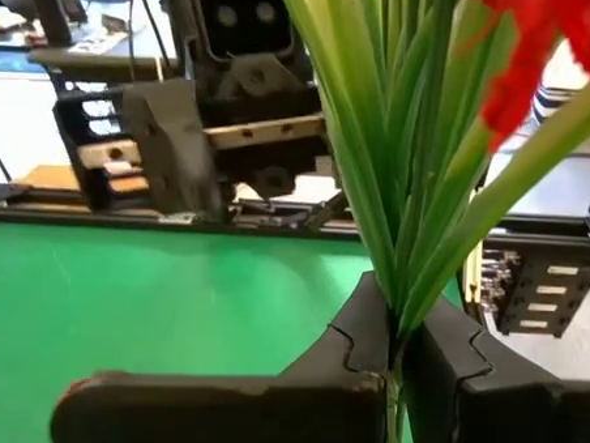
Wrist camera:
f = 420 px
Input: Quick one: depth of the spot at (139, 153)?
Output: 18.8 centimeters.
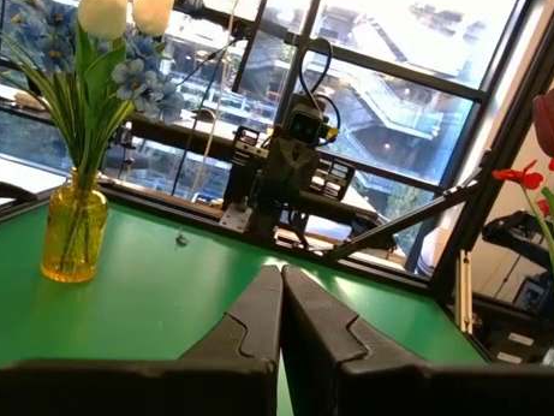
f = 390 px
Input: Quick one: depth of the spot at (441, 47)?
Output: 309.9 centimeters.
